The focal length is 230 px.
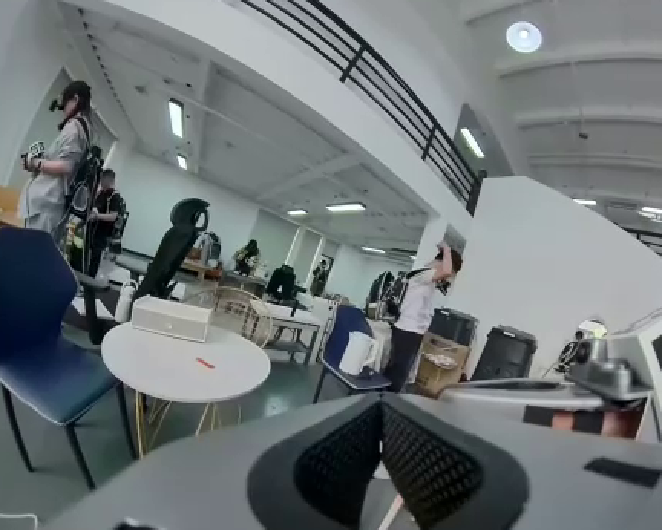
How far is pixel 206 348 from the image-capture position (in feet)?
2.270

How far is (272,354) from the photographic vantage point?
238.7cm

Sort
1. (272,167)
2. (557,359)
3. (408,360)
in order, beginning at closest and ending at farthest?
(408,360), (557,359), (272,167)

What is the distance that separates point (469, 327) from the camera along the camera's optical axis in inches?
103.76

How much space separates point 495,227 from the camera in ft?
10.594

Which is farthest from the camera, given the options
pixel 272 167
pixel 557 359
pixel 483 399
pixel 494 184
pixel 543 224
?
pixel 272 167

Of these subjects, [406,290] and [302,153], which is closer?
[406,290]

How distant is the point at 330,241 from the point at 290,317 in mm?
4215

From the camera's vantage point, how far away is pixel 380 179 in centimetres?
342.0

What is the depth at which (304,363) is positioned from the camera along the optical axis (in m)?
2.424

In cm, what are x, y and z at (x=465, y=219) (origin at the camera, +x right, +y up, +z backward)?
(223.7, 81.3, -347.6)

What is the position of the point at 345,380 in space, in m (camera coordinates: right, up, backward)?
(0.070, -0.705, -1.316)

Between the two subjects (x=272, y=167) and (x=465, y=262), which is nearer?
(x=465, y=262)

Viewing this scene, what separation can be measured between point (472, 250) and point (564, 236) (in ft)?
4.936

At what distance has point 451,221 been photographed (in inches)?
128.81

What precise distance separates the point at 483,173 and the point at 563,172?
348.8cm

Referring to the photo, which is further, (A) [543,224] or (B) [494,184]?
(B) [494,184]

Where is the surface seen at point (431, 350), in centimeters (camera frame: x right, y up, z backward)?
(116.7, -101.6, -245.0)

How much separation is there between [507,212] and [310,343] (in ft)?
12.152

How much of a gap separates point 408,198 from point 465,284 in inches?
67.80

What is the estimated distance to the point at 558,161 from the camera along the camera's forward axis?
408.8 cm

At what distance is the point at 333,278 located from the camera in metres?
6.474

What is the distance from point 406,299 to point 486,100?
15.102 ft
